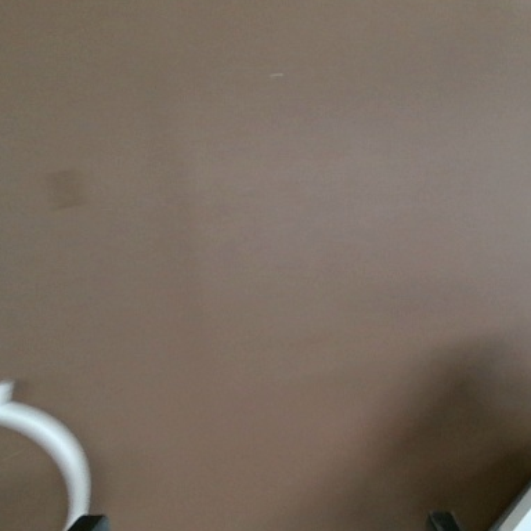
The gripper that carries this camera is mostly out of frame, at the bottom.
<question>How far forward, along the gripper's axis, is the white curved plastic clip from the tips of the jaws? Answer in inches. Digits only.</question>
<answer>10.9</answer>
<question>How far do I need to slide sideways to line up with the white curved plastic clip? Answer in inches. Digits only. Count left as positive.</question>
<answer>8.5</answer>
